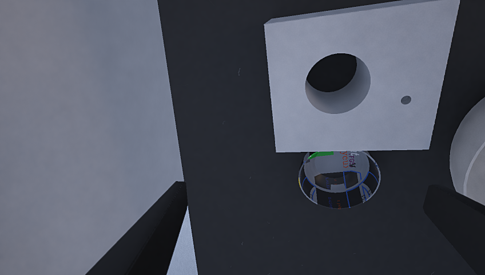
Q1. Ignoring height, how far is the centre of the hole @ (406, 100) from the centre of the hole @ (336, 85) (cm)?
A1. 6

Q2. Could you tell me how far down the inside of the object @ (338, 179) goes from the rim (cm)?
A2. 4

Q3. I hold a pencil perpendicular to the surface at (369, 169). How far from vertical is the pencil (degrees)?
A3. 59

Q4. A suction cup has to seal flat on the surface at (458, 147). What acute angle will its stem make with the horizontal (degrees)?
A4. 12

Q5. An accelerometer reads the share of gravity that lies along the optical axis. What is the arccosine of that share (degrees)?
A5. 30

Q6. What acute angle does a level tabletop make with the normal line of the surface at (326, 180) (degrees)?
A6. 53

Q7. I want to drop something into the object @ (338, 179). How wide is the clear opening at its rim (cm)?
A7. 9

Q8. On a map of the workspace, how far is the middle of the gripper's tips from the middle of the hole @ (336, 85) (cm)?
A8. 3

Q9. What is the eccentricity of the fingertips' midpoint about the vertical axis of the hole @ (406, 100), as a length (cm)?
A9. 9

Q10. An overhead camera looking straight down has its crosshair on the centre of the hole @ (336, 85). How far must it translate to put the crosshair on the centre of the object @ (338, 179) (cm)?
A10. 12

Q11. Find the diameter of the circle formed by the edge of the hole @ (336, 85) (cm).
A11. 5

